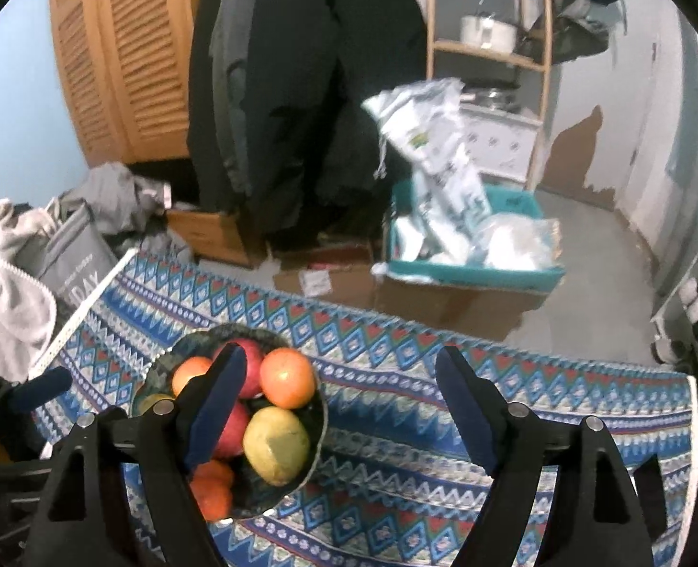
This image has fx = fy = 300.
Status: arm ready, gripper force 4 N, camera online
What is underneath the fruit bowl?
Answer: A blue patterned cloth
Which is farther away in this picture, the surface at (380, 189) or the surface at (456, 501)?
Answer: the surface at (380, 189)
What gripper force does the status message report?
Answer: 4 N
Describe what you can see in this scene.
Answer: A table covered with a blue patterned cloth holds a dark bowl of fruit, with black gripper fingers reaching in from the bottom edge. Behind the table are dark hanging clothes, a wooden louvered door, and a teal bin holding plastic bags. A shelf with pots stands farther back near a pale wall.
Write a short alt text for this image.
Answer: Two black grippers over a table with a bowl of fruit in a cluttered room.
